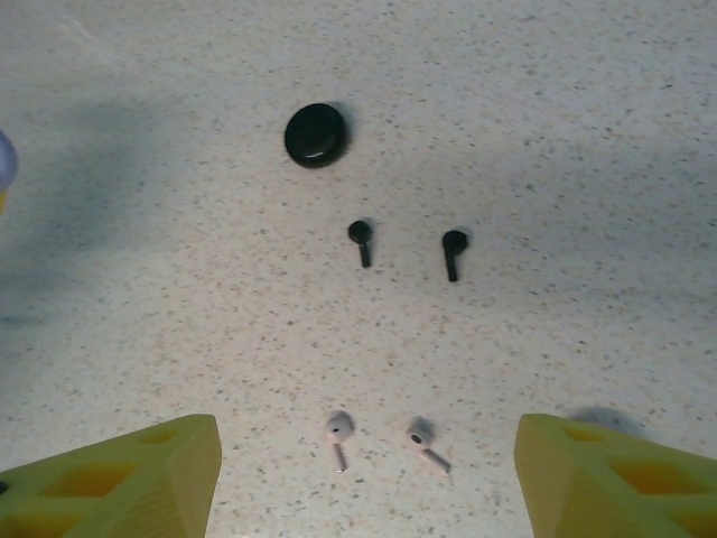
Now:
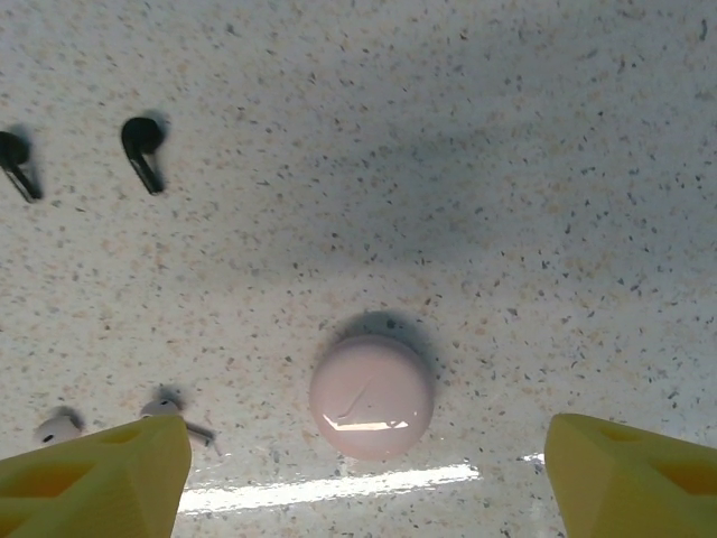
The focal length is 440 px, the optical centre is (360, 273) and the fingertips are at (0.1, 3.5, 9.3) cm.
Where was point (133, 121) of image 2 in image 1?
[451, 233]
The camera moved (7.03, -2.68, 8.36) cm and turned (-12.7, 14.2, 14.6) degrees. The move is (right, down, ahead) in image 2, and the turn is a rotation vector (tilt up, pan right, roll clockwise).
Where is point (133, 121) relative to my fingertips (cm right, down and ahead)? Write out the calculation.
Same point in image 1: (451, 233)
Lens distortion: small
Without the rotation = (451, 233) rotated by (12.7, -14.2, -14.6) degrees = (317, 124)
Parallax in x = 317 − 133 = 184 px
Pixels from centre = 317 − 360 = -43 px
Depth = (focal length × move right − pixels from centre × move ahead) / parallax = (440 × 7.03 − (-43) × 8.36) / 184 = (3093.2 − (-359.48)) / 184 = 3452.68 / 184 = 18.8 cm
Right of the camera = (x − centre x) × depth / focal length = (133 − 360) × 18.8 / 440 = -9.7 cm
Down from the camera = (y − centre y) × depth / focal length = (121 − 273) × 18.8 / 440 = -6.5 cm
From the fingertips = (right, down, depth) − fingertips = (-9.7, -6.5, 18.8) − (0.1, 3.5, 9.3) = (-9.8, -10.0, 9.5) cm
Between the fingers? no
